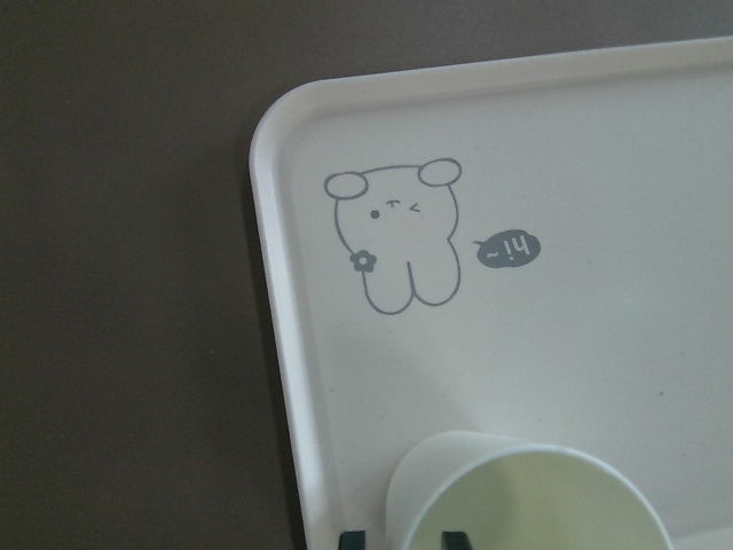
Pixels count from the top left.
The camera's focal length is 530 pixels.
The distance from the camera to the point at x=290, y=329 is 0.212 metres.
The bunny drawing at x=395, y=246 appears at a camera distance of 0.225 metres.
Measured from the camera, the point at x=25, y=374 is 0.207 metres away.
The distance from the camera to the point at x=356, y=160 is 0.227 metres.
